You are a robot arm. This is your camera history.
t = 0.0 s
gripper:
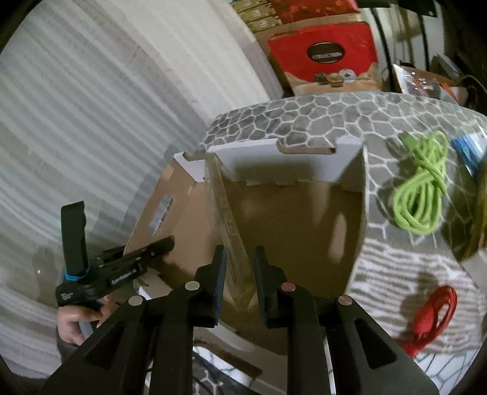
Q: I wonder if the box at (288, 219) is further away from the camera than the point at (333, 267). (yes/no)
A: Yes
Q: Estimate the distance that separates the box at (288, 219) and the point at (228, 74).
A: Roughly 426 millimetres
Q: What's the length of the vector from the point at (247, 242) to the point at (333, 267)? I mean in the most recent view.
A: Roughly 88 millimetres
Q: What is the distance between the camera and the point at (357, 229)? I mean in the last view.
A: Roughly 138 millimetres
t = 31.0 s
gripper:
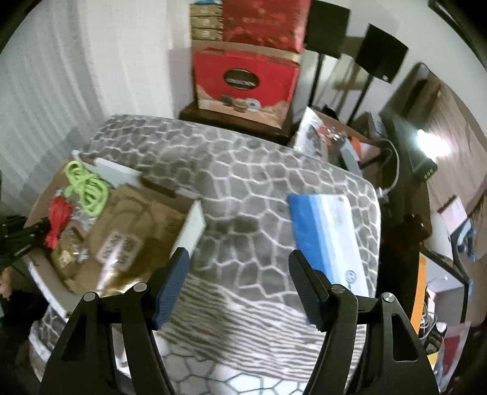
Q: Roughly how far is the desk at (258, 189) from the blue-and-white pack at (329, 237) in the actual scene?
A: Roughly 116 millimetres
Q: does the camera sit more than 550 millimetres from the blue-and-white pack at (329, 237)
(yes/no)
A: No
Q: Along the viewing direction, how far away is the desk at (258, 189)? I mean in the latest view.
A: Roughly 255 millimetres
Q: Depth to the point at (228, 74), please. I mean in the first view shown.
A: Roughly 410 millimetres
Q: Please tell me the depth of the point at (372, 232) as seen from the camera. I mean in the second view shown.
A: Roughly 234 millimetres
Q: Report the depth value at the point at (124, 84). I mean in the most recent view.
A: Roughly 346 millimetres
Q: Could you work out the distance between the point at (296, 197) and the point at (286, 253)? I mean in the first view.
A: Roughly 60 millimetres
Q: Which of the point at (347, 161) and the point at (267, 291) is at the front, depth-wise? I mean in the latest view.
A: The point at (267, 291)
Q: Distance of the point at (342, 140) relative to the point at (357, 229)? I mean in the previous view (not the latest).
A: Roughly 78 millimetres
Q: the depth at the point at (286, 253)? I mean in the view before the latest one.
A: Roughly 163 millimetres
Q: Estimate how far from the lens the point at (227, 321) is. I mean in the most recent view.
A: Roughly 168 millimetres
